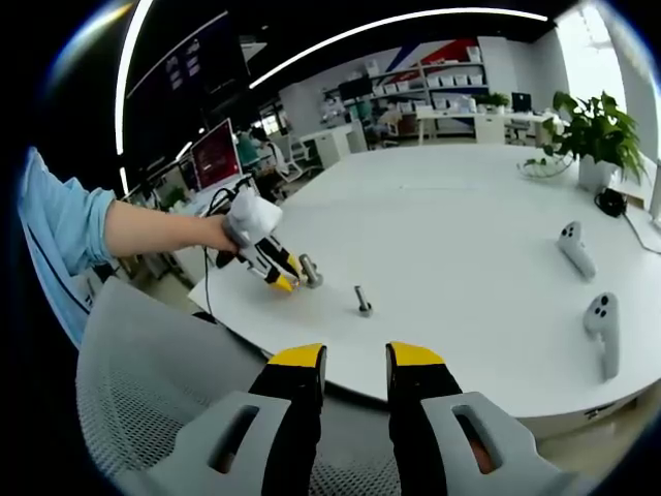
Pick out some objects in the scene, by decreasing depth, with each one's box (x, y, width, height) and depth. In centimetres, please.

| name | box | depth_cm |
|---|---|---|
| white office chair | [382, 121, 18, 27] | 413.0 |
| white office chair | [288, 133, 22, 29] | 379.4 |
| black computer monitor | [339, 76, 34, 25] | 313.1 |
| white cabinet | [474, 115, 31, 30] | 201.3 |
| red screen monitor | [192, 119, 50, 70] | 74.4 |
| metal bolt | [300, 254, 23, 34] | 41.1 |
| metal bolt | [354, 285, 19, 32] | 32.3 |
| white vr controller | [223, 188, 60, 61] | 28.8 |

